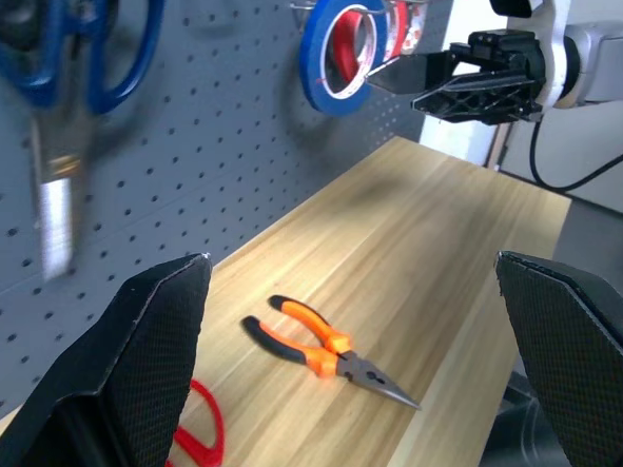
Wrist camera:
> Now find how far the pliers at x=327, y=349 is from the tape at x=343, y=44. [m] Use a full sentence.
From the tape at x=343, y=44 to the pliers at x=327, y=349 it is 0.282 m.
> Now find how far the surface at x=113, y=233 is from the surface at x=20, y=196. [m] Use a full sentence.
From the surface at x=20, y=196 to the surface at x=113, y=233 it is 0.074 m.
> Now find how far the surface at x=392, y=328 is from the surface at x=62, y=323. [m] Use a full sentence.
From the surface at x=62, y=323 to the surface at x=392, y=328 it is 0.275 m.
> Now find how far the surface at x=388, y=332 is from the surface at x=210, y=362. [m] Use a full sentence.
From the surface at x=210, y=362 to the surface at x=388, y=332 it is 0.162 m.
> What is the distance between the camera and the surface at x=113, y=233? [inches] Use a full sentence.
From the viewpoint of this photo, the surface at x=113, y=233 is 12.0 in away.
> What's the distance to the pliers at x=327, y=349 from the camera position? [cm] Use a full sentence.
The pliers at x=327, y=349 is at a depth of 35.7 cm.
